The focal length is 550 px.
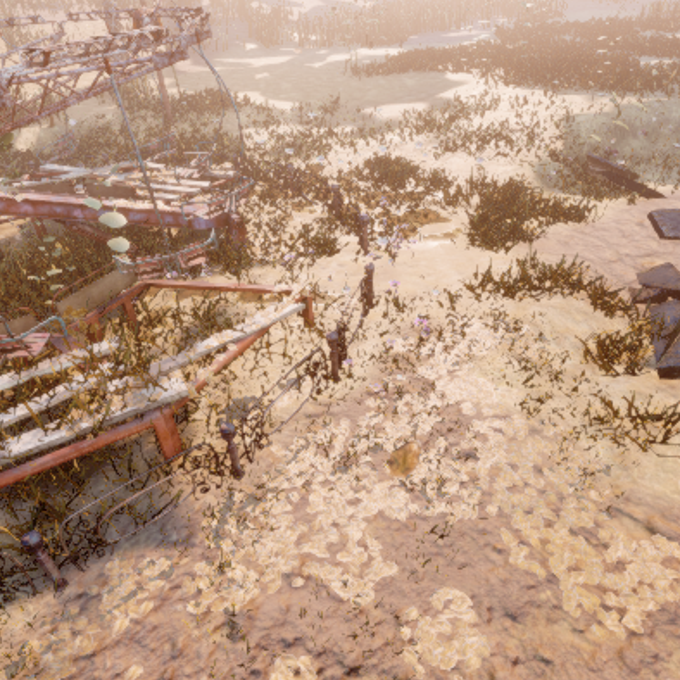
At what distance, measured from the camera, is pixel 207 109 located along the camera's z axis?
19.9m

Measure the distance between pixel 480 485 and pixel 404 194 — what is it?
29.8 ft

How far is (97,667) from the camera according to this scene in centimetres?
433

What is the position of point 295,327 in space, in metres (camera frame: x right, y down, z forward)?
(-0.69, -0.17, 8.63)

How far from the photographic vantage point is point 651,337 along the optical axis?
27.5ft

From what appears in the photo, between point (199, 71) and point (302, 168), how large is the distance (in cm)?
1579

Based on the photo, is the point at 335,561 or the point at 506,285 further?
the point at 506,285

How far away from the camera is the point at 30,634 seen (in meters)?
4.61

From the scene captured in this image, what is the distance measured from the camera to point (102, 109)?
2175 cm

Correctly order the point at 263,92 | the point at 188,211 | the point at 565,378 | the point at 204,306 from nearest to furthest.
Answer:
the point at 565,378, the point at 204,306, the point at 188,211, the point at 263,92

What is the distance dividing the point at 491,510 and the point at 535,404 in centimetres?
190

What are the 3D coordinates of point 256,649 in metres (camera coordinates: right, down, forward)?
(-0.70, 2.57, 4.38)

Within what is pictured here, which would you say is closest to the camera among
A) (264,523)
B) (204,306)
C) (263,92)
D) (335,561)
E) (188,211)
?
(335,561)

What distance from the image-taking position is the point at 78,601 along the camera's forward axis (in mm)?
4846

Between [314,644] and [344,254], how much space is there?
25.1ft

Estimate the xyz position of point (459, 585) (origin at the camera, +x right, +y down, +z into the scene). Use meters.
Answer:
(1.06, 2.18, 4.74)

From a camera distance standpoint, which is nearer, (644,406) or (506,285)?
(644,406)

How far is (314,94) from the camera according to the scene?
21.7 m

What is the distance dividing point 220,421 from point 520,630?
13.3ft

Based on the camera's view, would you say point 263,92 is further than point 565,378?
Yes

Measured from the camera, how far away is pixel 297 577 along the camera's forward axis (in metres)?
4.92

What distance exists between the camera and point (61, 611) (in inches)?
188

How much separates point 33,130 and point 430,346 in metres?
18.1
